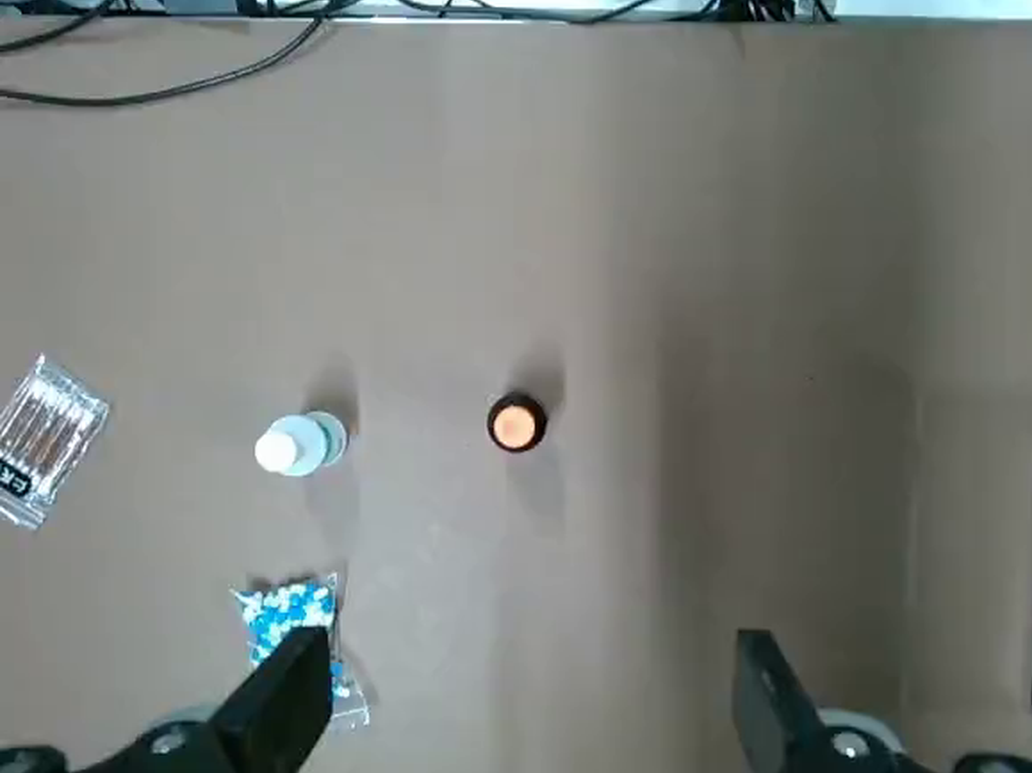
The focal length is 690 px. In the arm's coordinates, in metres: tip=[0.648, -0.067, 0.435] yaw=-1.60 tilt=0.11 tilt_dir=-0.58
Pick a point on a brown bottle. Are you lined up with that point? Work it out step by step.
Brown bottle: at (516, 424)
Where the gripper would land: (543, 458)
Error right in the image ≈ -0.018 m
Error up in the image ≈ 0.033 m
Image right, in the arm's axes = (cos(yaw), sin(yaw)) = (cos(-1.60), sin(-1.60)) = (-0.029, -1.000)
Image up, in the arm's axes = (-sin(yaw), cos(yaw)) = (1.000, -0.029)
Move = error right × image right + error up × image up = -0.018 × (-0.029, -1.000) + 0.033 × (1.000, -0.029) = (0.034, 0.017) m
New position = tip + move = (0.648, -0.067) + (0.034, 0.017) = (0.682, -0.050) m
Length of the move = √(0.034² + 0.017²) = 0.038 m
Lined up (within 0.02 m)? 0.038 ≥ 0.02, so no
